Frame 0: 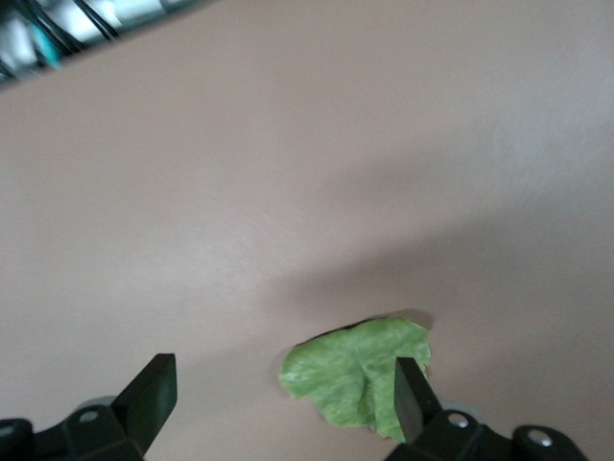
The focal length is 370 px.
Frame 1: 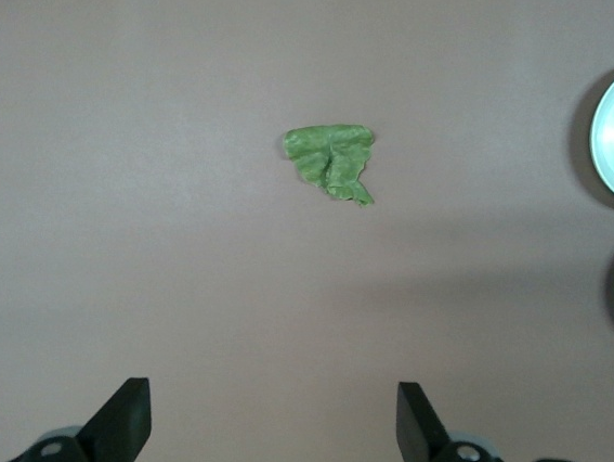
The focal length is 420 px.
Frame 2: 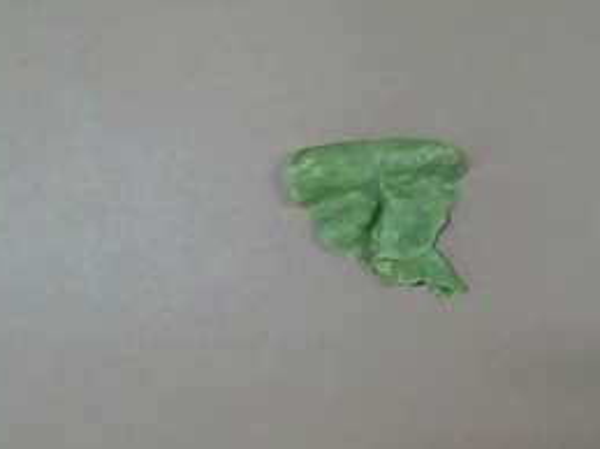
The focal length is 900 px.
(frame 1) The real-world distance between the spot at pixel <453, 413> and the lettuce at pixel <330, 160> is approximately 40 cm.
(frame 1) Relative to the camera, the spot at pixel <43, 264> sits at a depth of 60 cm.
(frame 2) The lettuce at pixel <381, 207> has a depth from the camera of 61 cm.
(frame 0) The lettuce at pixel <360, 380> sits 28 cm from the camera.
